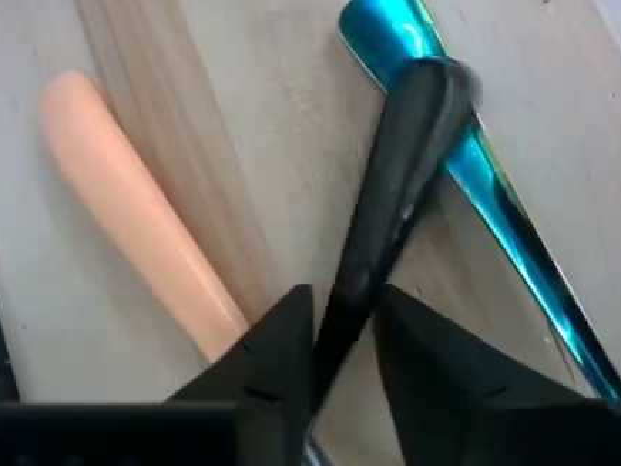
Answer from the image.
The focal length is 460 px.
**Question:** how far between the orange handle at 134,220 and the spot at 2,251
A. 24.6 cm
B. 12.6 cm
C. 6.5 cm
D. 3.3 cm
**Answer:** C

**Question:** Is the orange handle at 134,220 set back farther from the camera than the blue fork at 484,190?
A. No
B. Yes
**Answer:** B

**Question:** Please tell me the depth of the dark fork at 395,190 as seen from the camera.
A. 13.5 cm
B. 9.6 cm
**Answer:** B

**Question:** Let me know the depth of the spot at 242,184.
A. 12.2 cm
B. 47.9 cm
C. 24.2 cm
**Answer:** A

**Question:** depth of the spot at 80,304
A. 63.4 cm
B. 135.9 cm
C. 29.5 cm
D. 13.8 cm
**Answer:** D

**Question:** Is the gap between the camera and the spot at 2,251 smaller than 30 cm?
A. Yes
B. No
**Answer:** A

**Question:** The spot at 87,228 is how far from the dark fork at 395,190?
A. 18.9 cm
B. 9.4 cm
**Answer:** B

